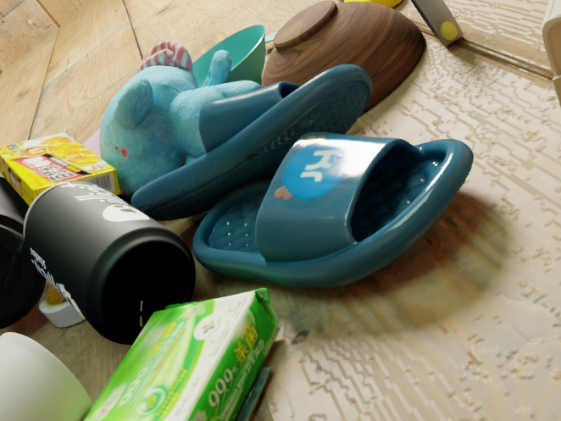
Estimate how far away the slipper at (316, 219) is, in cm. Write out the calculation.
Edges: (194, 253), (472, 152)
Actual span parallel to the image plane ≈ 17.9 cm
Span in the image = √((472 − 194)² + (253 − 152)²) = 296 px
Focal length ≈ 780 px
Distance from the camera = focal length × actual span ÷ span in the image = 780 × 17.9 ÷ 296 = 47.2 cm
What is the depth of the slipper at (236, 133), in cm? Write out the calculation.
Edges: (130, 203), (365, 71)
Actual span parallel to the image plane ≈ 19.7 cm
Span in the image = √((365 − 130)² + (203 − 71)²) = 270 px
Distance from the camera = focal length × actual span ÷ span in the image = 780 × 19.7 ÷ 270 = 56.9 cm
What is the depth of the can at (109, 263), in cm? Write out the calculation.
Edges: (44, 192), (164, 309)
Actual span parallel to the image plane ≈ 11.9 cm
Span in the image = √((164 − 44)² + (309 − 192)²) = 168 px
Distance from the camera = focal length × actual span ÷ span in the image = 780 × 11.9 ÷ 168 = 55.2 cm
